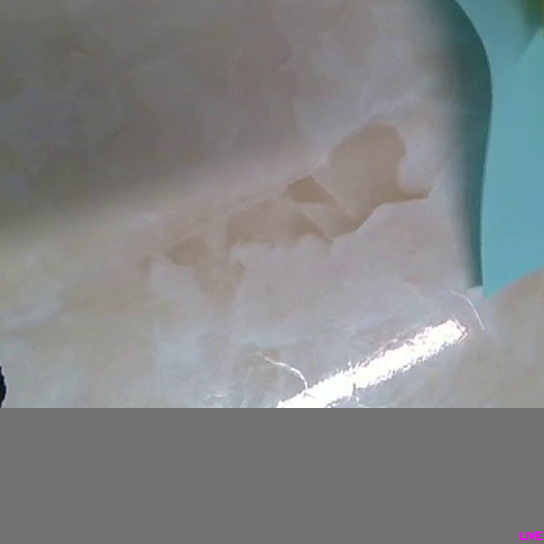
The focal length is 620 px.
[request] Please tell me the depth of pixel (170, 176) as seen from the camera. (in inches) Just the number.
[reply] 6
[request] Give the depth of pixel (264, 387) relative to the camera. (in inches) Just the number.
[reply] 7
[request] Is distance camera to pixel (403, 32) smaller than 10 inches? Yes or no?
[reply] yes
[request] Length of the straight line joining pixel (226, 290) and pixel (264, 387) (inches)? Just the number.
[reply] 1
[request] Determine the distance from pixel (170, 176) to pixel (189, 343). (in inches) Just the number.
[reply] 2
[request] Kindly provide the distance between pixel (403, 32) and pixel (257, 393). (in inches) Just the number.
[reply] 4
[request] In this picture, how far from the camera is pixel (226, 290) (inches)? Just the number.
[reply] 7
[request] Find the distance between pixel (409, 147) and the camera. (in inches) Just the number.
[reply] 7
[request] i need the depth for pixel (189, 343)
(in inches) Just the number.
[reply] 7
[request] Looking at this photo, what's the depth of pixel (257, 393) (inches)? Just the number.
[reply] 7
